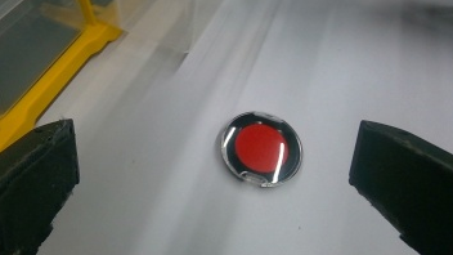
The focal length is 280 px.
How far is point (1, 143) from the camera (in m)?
0.196
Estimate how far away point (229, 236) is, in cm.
18.9
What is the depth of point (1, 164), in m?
0.060
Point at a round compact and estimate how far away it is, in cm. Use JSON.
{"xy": [261, 152], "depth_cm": 21.2}
